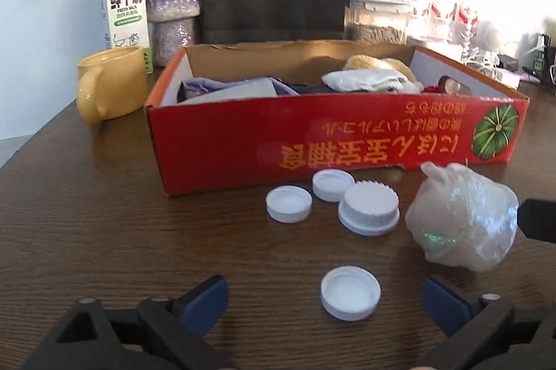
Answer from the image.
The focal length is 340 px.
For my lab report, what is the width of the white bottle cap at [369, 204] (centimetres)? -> 3.9 centimetres
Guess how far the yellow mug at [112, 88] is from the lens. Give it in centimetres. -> 32.8 centimetres
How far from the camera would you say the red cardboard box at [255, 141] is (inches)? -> 8.7 inches
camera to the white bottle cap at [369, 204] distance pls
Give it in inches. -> 8.4 inches
